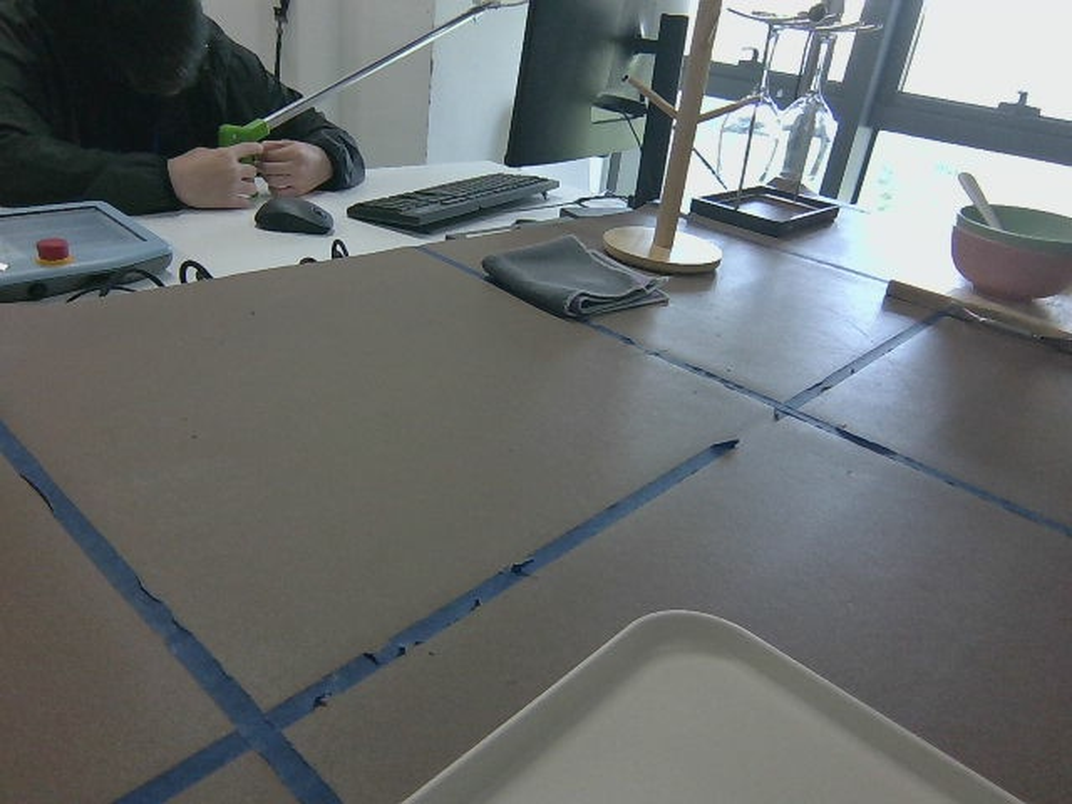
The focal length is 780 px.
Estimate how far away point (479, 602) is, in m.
0.327
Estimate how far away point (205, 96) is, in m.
1.270
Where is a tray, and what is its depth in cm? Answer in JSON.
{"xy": [764, 210], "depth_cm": 104.3}
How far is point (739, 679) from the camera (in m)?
0.302
